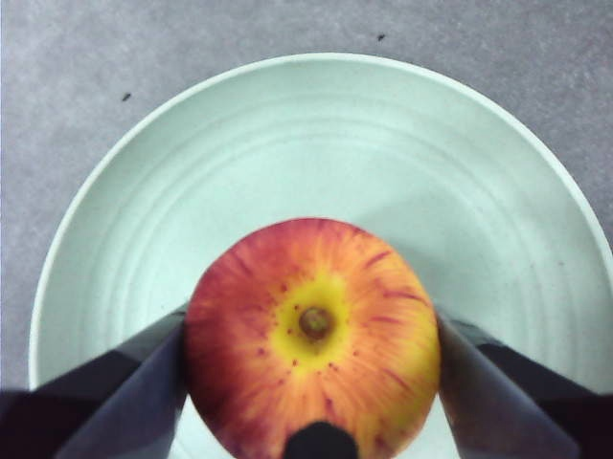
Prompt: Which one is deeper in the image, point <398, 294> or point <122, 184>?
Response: point <122, 184>

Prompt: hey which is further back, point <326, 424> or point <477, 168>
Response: point <477, 168>

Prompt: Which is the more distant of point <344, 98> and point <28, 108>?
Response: point <28, 108>

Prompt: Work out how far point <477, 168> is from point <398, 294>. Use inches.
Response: 3.2 inches

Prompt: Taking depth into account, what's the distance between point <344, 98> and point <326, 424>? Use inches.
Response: 5.6 inches

